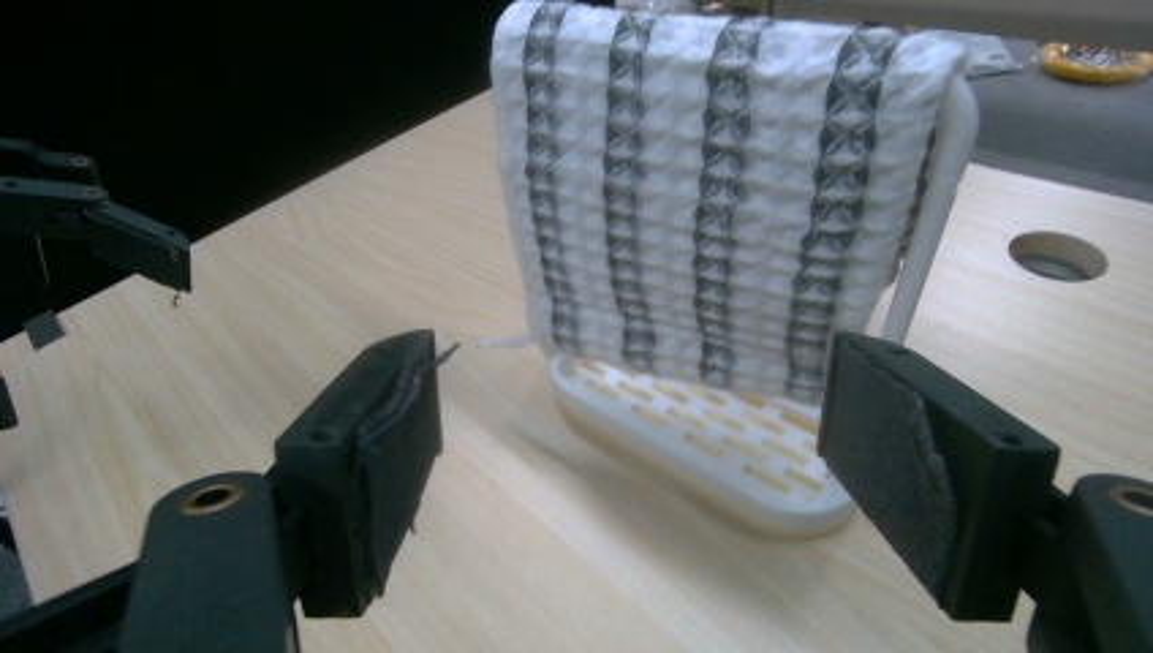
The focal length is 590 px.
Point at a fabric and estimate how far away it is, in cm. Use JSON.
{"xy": [713, 137], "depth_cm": 17.1}
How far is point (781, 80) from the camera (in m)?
0.151
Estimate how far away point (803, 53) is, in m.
0.148
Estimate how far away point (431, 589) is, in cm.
26.2
